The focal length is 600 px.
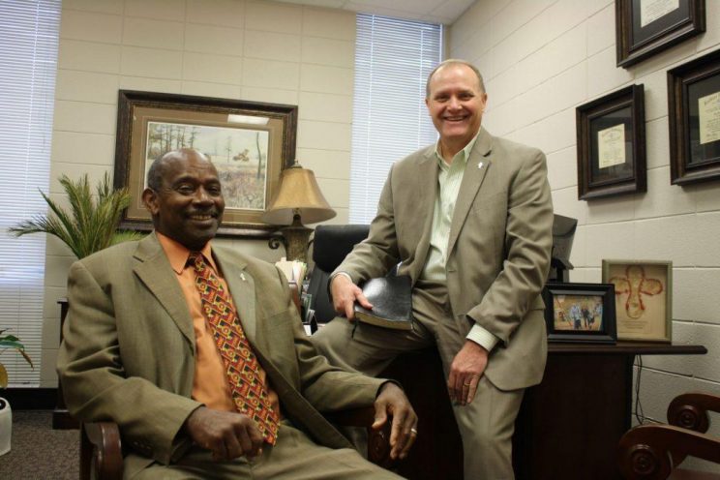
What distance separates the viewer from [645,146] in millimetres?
2588

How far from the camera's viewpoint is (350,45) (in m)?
4.53

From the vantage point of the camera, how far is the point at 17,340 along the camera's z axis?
3.09 meters

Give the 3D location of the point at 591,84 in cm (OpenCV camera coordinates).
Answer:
(114, -77, 296)

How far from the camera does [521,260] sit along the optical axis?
1700 millimetres

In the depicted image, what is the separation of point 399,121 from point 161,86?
178cm

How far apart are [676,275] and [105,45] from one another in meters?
3.77

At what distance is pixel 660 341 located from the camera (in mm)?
2080

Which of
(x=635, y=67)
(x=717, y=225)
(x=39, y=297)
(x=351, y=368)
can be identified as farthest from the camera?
(x=39, y=297)

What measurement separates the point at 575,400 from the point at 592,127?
152cm

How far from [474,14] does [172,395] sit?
3800mm

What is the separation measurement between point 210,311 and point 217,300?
0.04 metres

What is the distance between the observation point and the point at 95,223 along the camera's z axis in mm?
3678

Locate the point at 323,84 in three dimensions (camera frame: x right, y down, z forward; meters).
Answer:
(-0.27, -1.16, 4.46)

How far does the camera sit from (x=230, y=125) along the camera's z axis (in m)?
4.25

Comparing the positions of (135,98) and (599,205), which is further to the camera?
(135,98)

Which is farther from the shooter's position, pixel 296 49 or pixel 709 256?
pixel 296 49

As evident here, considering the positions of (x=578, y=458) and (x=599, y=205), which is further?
(x=599, y=205)

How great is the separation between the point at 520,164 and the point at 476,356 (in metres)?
0.59

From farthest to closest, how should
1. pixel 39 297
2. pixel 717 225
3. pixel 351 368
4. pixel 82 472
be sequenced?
1. pixel 39 297
2. pixel 717 225
3. pixel 351 368
4. pixel 82 472

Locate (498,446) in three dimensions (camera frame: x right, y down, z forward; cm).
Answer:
(37, 54, 158)

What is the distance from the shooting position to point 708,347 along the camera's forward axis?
226 cm

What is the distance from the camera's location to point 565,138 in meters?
3.16
